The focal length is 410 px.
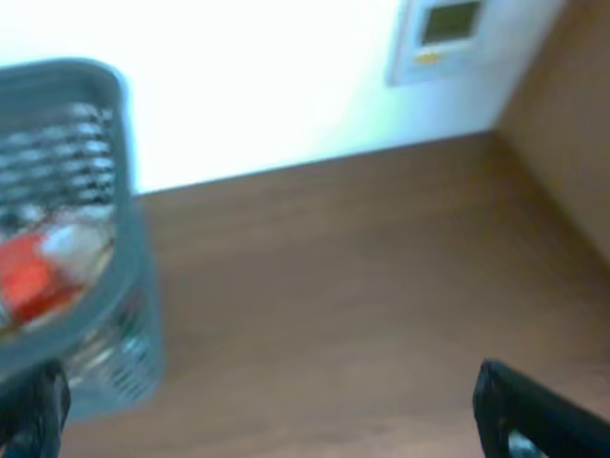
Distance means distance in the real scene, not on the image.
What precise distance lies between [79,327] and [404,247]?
0.470m

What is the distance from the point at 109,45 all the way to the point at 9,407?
19.21 inches

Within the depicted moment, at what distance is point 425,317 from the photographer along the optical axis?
54.5 cm

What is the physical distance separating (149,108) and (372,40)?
311 mm

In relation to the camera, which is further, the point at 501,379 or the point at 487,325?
the point at 487,325

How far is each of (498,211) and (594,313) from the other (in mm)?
183

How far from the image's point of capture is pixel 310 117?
2.067 ft

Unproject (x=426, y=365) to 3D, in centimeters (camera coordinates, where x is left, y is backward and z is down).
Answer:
(-14.4, -50.7, 16.4)

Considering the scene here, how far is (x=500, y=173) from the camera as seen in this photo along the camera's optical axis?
705mm

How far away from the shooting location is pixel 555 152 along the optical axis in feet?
2.158

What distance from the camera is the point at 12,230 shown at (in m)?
0.473

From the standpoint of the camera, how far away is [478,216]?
64.9cm

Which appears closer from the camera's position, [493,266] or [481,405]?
[481,405]

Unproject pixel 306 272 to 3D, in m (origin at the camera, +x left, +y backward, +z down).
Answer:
(-0.001, -0.579, 0.061)

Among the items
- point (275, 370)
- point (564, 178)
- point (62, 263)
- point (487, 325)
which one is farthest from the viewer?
point (564, 178)

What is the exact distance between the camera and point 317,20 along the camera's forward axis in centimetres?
50.8

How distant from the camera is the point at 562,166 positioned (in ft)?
2.140

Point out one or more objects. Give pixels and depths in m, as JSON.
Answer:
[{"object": "container", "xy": [9, 140], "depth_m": 0.402}]
